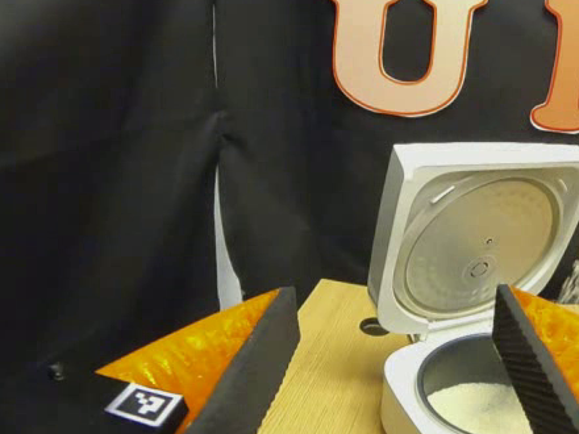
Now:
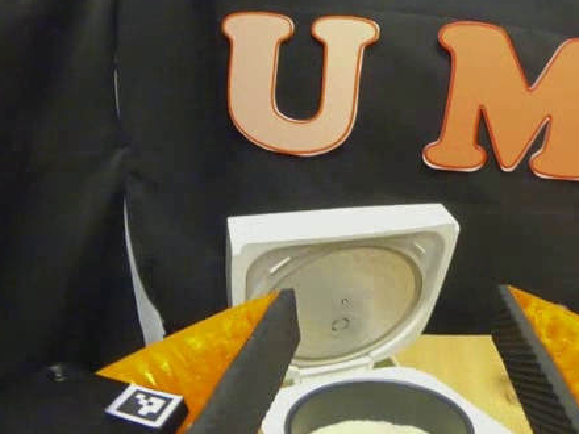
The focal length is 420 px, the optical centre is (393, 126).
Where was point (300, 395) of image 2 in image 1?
[431, 348]
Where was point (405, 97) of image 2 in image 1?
[513, 60]
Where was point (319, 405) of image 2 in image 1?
[444, 360]
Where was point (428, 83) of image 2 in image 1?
[535, 47]
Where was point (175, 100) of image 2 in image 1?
[277, 65]
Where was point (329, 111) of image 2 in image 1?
[437, 72]
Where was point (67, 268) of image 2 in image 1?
[154, 232]
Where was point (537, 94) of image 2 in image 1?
out of view
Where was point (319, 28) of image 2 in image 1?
out of view
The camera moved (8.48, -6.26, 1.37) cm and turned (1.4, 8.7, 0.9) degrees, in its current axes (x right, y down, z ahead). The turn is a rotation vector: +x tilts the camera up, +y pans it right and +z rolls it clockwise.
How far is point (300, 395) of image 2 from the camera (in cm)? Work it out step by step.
Same point in image 1: (431, 348)
Lens distortion: too large to triangulate
Estimated depth ≈ 37.0 cm
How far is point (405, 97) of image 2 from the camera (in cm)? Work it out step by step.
Same point in image 1: (513, 60)
Lens distortion: too large to triangulate
Estimated depth ≈ 77.2 cm
